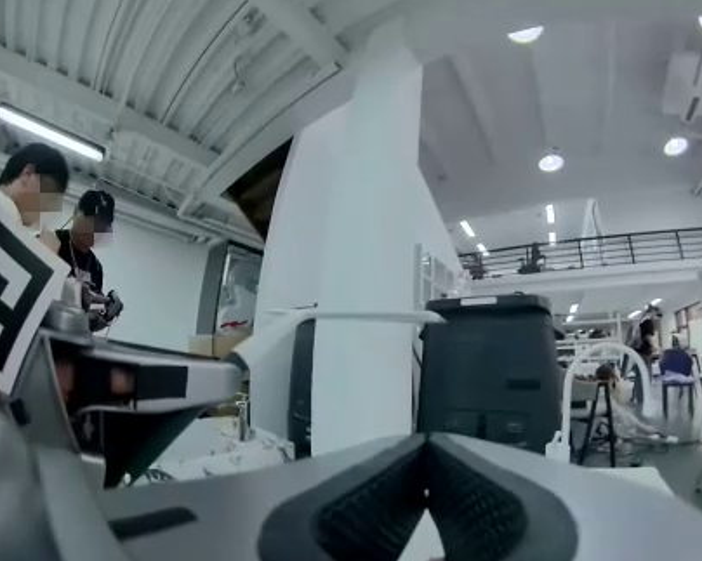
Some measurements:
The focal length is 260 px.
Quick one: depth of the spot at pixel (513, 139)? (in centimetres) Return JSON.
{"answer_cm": 423.8}
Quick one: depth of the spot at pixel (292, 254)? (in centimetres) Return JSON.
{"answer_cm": 153.4}
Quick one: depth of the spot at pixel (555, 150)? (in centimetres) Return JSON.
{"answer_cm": 397.2}
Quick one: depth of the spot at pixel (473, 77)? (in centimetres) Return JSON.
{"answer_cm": 350.8}
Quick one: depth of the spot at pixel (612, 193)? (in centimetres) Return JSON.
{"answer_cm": 361.9}
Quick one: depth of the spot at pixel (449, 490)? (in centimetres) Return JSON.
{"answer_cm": 7.6}
